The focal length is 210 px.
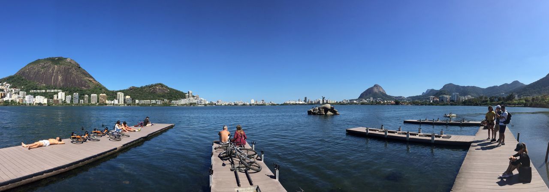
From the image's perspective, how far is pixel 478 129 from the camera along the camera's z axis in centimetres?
3578

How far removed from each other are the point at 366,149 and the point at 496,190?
12736 mm

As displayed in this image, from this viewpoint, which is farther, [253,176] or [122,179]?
[122,179]

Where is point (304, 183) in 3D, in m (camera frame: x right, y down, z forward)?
(1.68, 4.91, 12.08)

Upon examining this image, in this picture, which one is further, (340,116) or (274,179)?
(340,116)

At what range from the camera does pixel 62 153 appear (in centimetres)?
1527

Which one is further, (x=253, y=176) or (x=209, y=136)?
(x=209, y=136)

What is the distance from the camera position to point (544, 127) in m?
36.3

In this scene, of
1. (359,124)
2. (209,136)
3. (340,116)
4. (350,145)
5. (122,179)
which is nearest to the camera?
(122,179)

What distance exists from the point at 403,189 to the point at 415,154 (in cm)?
945

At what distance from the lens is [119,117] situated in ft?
226

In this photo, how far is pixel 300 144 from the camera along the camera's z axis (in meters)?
23.7

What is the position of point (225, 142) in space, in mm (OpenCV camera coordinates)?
(-3729, 3532, 16438)

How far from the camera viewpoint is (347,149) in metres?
21.1

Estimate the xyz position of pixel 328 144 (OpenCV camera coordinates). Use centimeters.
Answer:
(601, 535, 2378)

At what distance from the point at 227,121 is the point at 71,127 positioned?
97.6 ft

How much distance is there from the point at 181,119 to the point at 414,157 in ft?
191

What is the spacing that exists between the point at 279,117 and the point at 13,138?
57.4 meters

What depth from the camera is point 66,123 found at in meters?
45.7

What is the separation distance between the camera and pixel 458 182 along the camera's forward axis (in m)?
9.41

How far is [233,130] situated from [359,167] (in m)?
25.0

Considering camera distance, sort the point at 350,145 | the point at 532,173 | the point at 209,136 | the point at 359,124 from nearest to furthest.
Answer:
the point at 532,173 < the point at 350,145 < the point at 209,136 < the point at 359,124

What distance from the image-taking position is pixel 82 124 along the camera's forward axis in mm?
44438
